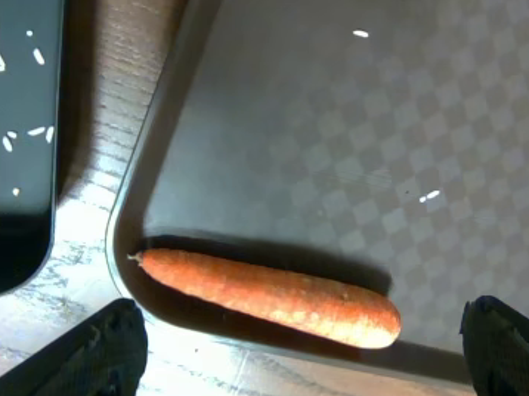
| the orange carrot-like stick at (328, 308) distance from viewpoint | 23cm |
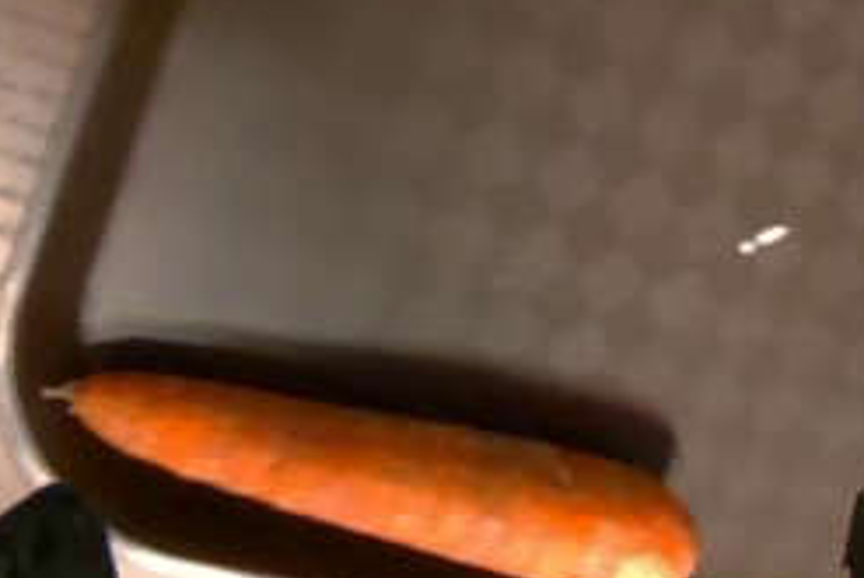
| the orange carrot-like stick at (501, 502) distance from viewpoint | 22cm |
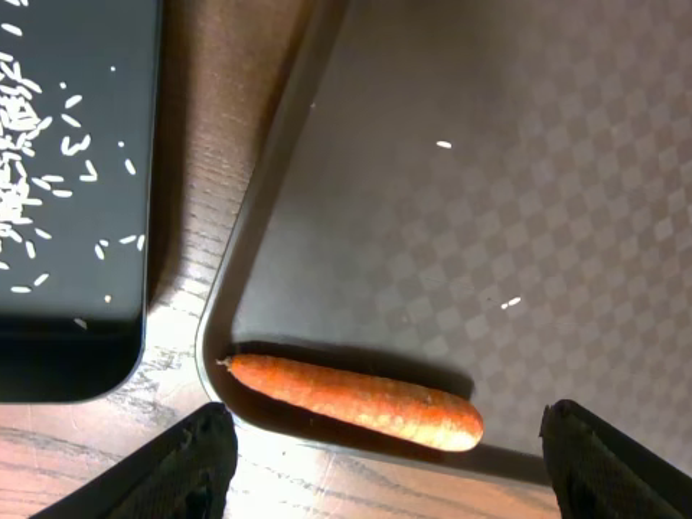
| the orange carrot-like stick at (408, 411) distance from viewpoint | 23cm |
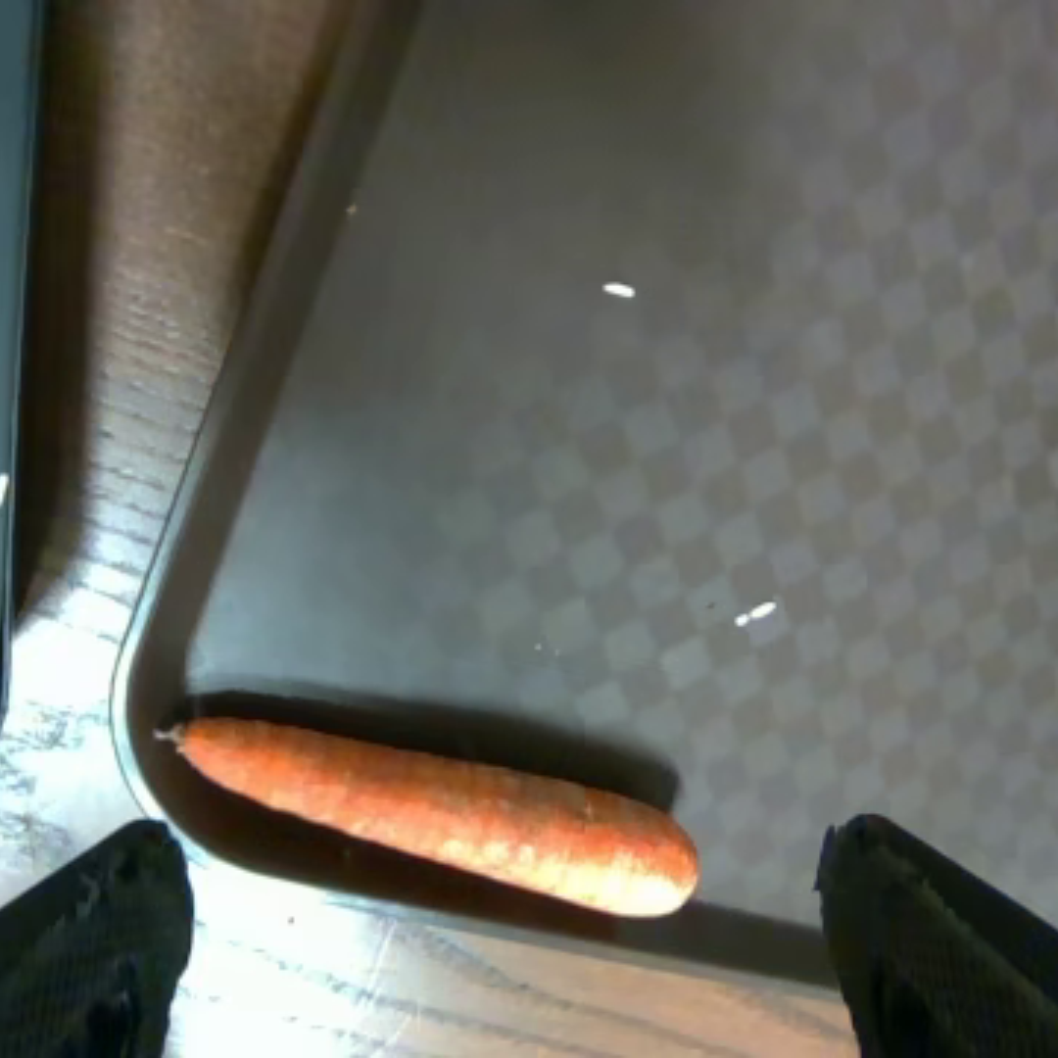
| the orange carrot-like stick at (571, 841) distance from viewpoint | 23cm |
